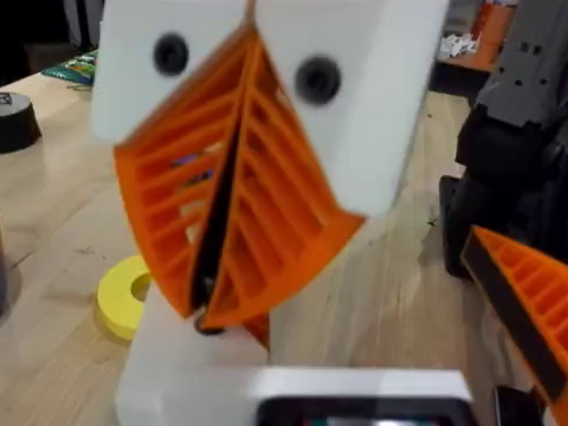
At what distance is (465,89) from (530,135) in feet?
5.674

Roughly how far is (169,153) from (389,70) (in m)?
0.074

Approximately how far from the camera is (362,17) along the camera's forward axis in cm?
11.1

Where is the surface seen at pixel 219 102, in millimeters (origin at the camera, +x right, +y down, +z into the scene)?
(-20, -35, 136)

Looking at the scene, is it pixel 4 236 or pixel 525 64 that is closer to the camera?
pixel 525 64

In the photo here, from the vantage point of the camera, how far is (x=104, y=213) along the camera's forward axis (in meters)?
0.452

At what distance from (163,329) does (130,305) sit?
0.641 feet

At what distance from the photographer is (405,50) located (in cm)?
10.9

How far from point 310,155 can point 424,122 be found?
2.257 ft

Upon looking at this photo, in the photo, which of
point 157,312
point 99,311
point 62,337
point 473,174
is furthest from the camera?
point 473,174

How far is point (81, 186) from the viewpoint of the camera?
19.21 inches

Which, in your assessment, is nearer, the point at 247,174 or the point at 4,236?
the point at 247,174

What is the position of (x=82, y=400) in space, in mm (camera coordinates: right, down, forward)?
(-136, 126, 284)

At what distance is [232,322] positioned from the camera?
0.147m

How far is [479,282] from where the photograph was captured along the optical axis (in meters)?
0.192

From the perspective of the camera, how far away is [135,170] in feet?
0.479

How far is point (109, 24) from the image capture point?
0.133m

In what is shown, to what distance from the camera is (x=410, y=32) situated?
10.8 centimetres

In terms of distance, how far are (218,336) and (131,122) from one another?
82mm

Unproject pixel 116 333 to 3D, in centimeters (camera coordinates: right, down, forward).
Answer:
(-12.9, 9.3, 32.6)

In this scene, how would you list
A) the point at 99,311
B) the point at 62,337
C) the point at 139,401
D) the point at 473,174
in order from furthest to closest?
the point at 473,174 > the point at 99,311 > the point at 62,337 > the point at 139,401

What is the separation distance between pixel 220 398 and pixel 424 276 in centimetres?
36.2

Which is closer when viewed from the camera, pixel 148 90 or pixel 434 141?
pixel 148 90
